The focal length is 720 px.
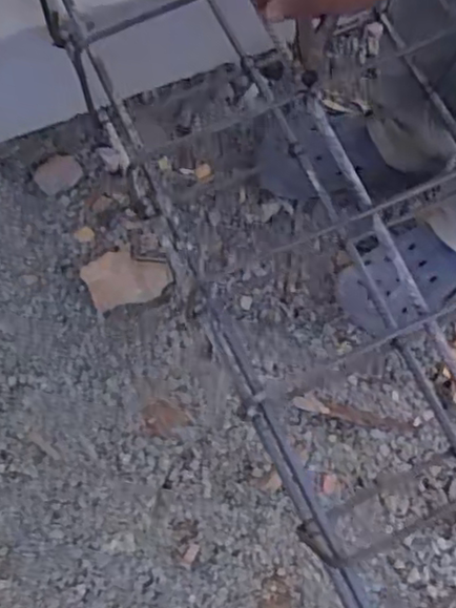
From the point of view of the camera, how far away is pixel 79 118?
99.0 cm

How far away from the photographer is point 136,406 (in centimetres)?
87.9

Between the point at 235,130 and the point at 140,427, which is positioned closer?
the point at 140,427

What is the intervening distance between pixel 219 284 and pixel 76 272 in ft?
0.611

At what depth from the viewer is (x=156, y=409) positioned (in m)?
0.879

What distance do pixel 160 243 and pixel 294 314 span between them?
0.196m

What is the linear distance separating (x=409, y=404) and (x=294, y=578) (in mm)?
252

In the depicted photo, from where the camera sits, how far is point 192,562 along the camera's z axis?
0.831 meters

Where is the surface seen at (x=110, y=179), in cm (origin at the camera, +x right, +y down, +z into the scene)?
(-15.7, -16.7, 97.0)

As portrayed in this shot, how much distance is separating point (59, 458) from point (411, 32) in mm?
627

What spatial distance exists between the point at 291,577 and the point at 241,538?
72 mm

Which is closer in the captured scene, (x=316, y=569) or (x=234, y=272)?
(x=316, y=569)

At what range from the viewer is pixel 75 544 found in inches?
32.53

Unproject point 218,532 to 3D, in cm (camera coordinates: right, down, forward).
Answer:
(-1.2, 27.0, 84.6)

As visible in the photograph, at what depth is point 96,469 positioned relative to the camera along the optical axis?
856 millimetres

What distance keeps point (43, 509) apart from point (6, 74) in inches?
20.98

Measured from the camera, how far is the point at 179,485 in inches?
33.80

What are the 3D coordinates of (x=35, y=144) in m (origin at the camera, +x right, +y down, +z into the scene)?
(-0.263, -0.217, 0.984)

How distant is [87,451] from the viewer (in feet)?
2.833

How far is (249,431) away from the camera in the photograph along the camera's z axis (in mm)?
879
